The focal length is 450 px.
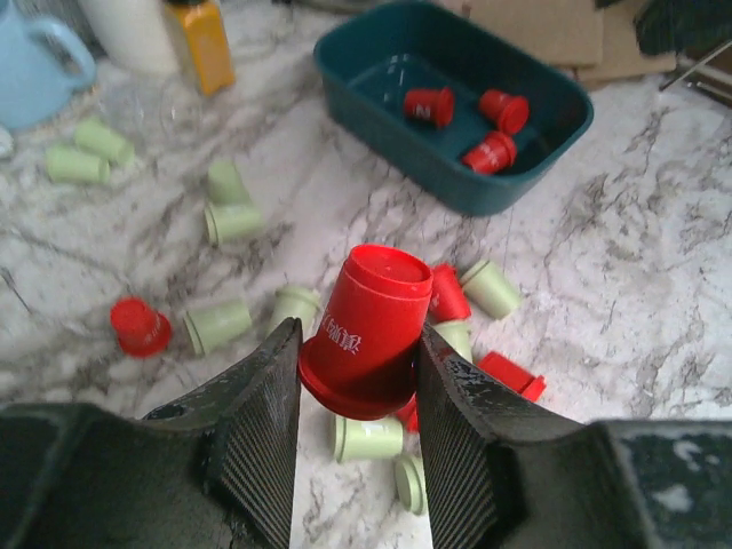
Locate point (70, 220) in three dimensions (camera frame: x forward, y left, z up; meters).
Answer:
(0.383, 0.255, 0.048)

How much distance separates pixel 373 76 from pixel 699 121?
35.7 cm

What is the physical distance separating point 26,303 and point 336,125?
0.311 metres

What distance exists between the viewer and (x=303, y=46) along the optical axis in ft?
1.689

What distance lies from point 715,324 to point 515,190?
196 mm

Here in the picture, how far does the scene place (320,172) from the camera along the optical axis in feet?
1.382

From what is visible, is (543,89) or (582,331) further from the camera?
(543,89)

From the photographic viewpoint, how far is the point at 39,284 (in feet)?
1.155

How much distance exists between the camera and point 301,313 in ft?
1.046

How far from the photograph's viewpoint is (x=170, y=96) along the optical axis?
0.463 meters

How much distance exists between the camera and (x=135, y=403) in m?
0.310

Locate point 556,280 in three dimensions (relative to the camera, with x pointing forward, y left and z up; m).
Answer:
(0.373, -0.159, -0.004)

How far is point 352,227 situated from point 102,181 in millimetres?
229

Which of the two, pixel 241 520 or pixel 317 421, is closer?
pixel 241 520

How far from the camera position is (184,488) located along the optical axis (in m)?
0.055

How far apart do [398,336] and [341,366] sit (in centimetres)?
1.8

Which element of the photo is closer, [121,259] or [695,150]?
[121,259]

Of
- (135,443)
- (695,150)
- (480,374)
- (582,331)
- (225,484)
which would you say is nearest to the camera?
(135,443)

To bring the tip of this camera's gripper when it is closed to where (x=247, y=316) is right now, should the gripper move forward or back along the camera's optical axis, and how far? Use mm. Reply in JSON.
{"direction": "forward", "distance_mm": 173}

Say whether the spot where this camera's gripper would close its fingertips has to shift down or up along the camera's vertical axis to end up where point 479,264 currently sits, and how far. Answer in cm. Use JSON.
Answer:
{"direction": "up", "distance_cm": 2.6}

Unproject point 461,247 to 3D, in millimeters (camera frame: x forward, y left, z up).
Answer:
(385, -82, 24)

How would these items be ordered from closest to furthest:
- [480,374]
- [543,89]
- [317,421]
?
1. [480,374]
2. [317,421]
3. [543,89]

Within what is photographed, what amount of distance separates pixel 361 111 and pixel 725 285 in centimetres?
34.6

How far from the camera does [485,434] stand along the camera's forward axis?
62mm

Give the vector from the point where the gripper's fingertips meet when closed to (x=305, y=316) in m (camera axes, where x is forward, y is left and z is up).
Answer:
(0.171, 0.036, -0.011)

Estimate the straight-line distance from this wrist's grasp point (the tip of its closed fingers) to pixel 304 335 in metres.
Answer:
0.185

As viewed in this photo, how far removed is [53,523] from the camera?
35 millimetres
